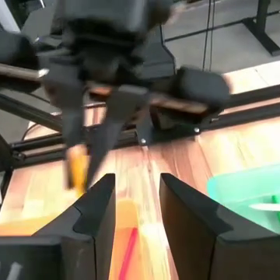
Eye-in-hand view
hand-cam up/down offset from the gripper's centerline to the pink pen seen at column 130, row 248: Down by 235 mm
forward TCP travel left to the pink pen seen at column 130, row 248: 207 mm
